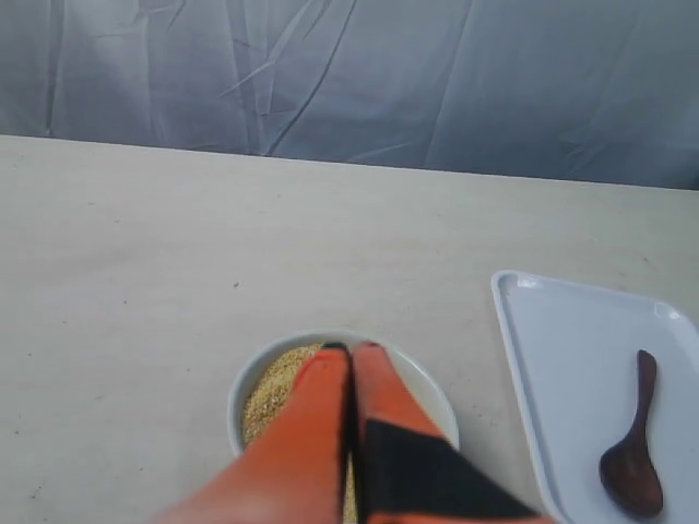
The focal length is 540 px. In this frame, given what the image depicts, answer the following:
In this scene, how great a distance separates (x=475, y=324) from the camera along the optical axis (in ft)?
1.50

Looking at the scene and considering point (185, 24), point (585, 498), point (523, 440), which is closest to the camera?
point (585, 498)

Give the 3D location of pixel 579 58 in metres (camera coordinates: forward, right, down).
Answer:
(0.755, 0.322, -0.250)

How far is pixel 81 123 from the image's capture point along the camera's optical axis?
2.282ft

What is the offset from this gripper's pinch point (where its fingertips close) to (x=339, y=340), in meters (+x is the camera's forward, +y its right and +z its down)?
(0.224, -0.007, 0.033)

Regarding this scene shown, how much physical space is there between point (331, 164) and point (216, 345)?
1.038 feet

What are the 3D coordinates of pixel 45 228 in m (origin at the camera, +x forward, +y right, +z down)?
(0.457, -0.255, -0.008)

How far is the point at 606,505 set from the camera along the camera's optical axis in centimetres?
33.8

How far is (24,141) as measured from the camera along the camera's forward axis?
561 millimetres

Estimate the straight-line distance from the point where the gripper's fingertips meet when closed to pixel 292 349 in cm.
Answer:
21.8

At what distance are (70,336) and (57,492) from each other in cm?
11.3

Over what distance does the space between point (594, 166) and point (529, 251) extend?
0.38 metres

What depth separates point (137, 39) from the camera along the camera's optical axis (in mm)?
651

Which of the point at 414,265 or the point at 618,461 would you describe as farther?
the point at 414,265

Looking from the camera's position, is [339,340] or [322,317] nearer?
[339,340]

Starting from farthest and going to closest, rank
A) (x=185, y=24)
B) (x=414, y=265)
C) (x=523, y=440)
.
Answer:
(x=185, y=24) → (x=414, y=265) → (x=523, y=440)

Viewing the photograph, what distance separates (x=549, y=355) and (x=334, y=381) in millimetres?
390

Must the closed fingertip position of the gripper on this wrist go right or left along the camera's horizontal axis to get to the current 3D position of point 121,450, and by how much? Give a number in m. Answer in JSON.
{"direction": "left", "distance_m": 0.132}

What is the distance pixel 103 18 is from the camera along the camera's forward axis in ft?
2.07

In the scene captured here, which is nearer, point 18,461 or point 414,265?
point 18,461

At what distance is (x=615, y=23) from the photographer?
0.73m

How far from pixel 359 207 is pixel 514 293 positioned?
7.16 inches

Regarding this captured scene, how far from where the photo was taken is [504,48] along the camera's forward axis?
731 millimetres

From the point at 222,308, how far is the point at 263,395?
0.427ft

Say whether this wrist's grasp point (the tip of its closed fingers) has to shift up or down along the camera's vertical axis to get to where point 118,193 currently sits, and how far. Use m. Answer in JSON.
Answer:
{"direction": "up", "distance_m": 0.074}

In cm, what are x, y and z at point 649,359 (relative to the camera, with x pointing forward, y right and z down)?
(45.1, 25.0, 10.1)

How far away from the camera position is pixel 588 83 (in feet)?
2.56
